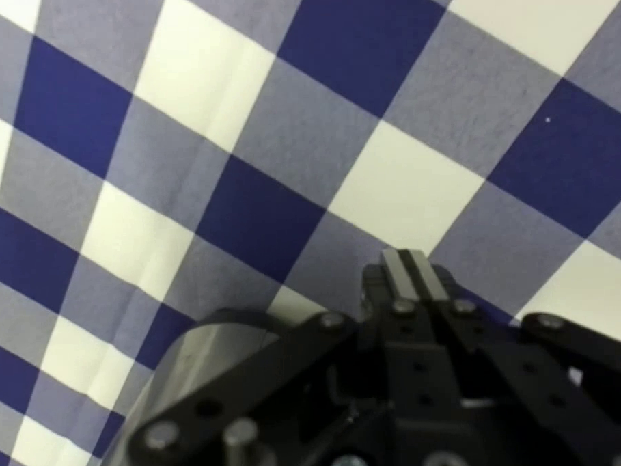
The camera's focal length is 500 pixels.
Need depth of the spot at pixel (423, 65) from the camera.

0.174 m

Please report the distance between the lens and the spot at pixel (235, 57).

0.185 m

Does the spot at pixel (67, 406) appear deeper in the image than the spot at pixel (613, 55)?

yes

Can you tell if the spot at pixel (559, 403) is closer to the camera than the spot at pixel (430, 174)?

yes

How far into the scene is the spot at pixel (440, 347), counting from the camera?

0.105 m

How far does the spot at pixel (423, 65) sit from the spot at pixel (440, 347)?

0.108 m

